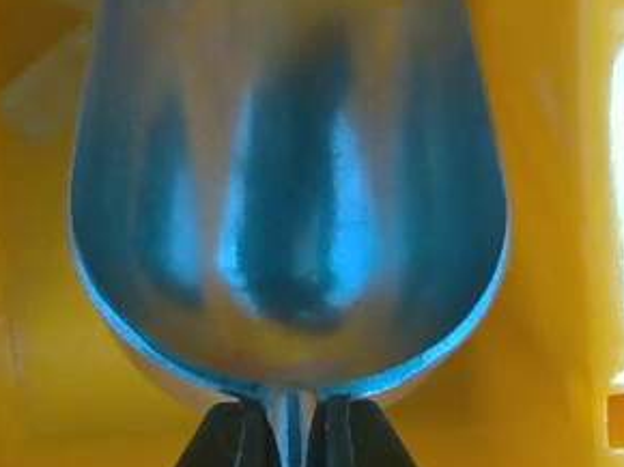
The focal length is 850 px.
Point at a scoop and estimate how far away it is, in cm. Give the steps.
Pixel: (291, 211)
Edge pixels: (74, 245), (506, 245)
Apparent span = 506 − 74 = 432 px
True span ≈ 5.6 cm
Depth = focal length × true span / apparent span = 850 × 5.6 / 432 = 11.0 cm
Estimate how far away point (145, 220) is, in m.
0.115
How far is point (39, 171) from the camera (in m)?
0.177
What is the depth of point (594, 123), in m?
0.109
